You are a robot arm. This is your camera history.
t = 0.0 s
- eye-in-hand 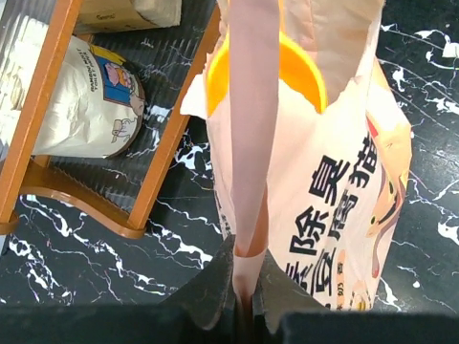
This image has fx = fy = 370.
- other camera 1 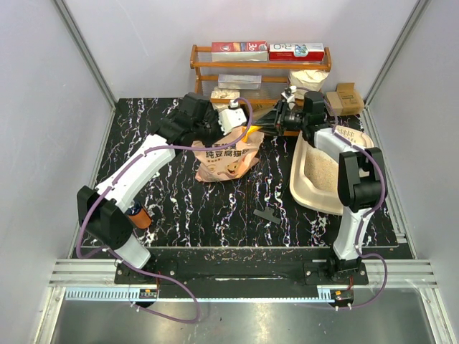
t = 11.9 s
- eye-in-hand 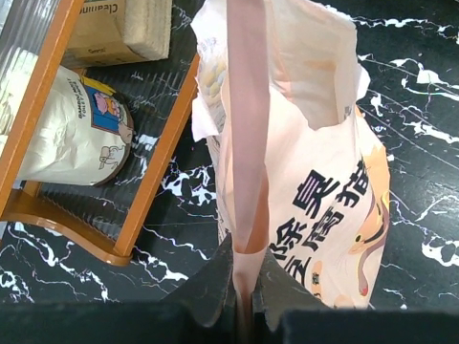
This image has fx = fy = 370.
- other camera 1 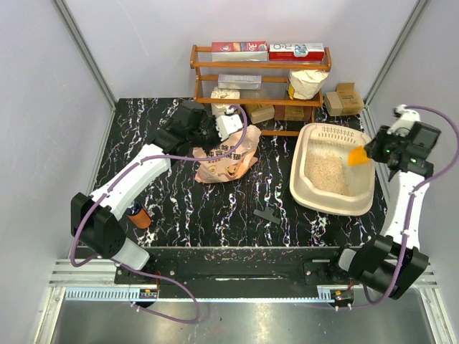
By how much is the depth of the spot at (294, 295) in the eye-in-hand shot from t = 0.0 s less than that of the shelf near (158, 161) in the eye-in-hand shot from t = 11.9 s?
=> 0.334 metres
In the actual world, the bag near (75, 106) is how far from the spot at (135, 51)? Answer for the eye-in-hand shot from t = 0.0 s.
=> 0.156 metres
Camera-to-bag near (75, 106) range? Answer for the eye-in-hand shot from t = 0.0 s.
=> 0.335 metres
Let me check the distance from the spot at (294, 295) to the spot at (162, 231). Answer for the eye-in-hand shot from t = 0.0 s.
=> 0.371 metres
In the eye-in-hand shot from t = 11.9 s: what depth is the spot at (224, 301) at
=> 0.079 metres
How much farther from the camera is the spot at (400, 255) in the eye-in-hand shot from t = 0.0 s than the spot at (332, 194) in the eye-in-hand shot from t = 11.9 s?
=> 0.153 metres
